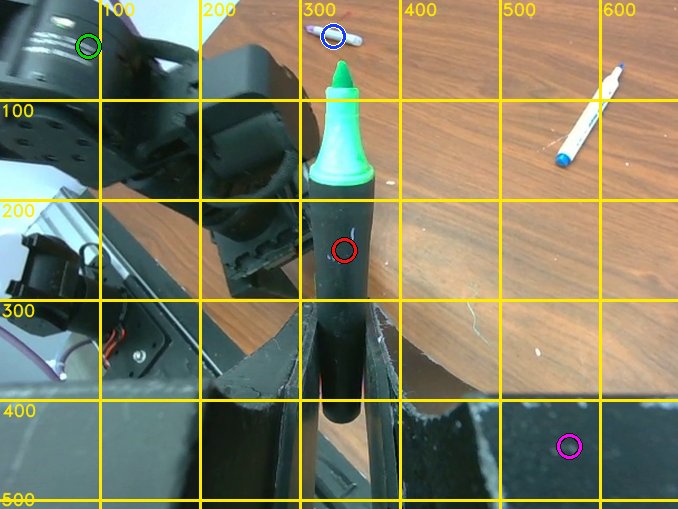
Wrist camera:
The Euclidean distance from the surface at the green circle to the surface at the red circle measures 18.5 cm.
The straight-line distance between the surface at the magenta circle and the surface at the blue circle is 61.4 cm.
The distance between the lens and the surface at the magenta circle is 3.1 cm.
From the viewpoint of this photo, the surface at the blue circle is 56.7 cm away.
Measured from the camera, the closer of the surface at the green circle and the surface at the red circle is the surface at the red circle.
